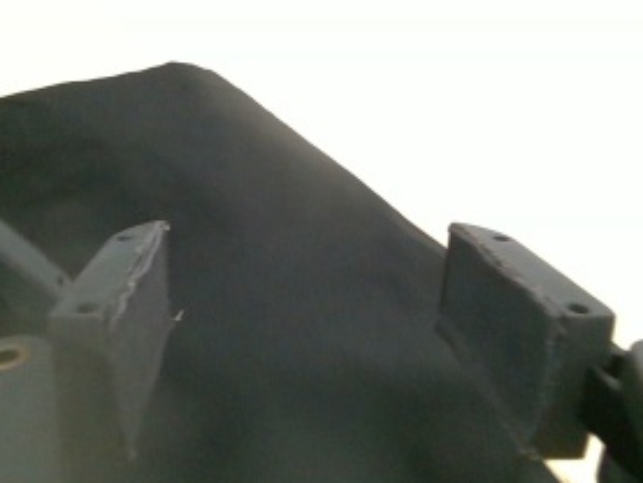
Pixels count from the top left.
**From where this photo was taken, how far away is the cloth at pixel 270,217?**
~22.0 centimeters

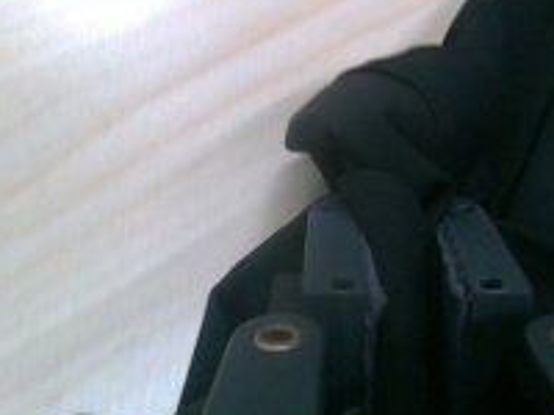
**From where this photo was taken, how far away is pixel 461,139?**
~12.2 centimeters

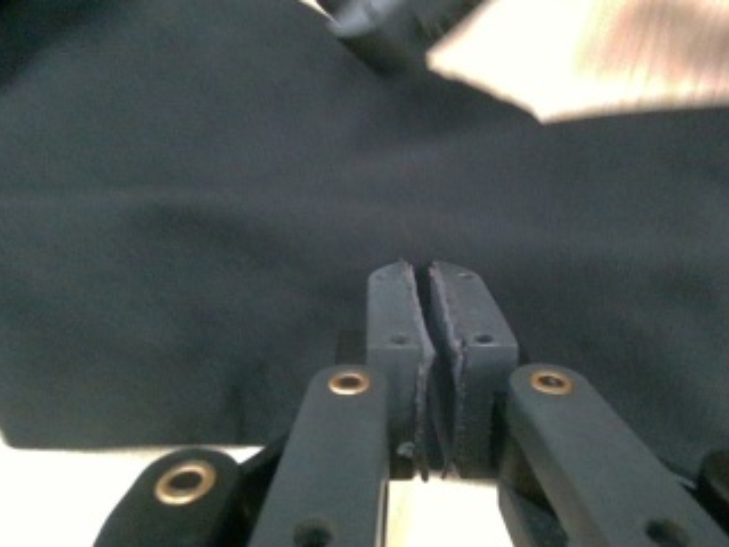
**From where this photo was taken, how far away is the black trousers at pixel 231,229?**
~12.7 centimeters

